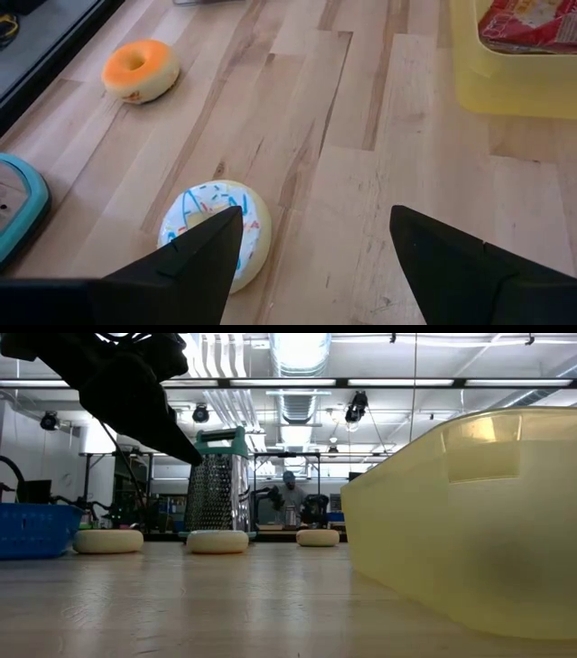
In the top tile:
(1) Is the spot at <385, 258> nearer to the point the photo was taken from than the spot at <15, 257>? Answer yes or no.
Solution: yes
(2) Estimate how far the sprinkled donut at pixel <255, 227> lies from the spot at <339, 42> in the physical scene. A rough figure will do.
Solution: 230 millimetres
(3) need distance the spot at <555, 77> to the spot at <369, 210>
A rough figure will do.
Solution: 156 millimetres
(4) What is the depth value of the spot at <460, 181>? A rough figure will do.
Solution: 220 millimetres
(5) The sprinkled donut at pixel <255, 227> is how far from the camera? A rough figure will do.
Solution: 196 millimetres
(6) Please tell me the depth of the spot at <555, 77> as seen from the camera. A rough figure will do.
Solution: 197 millimetres
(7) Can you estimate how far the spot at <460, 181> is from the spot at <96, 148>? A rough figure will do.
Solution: 338 millimetres
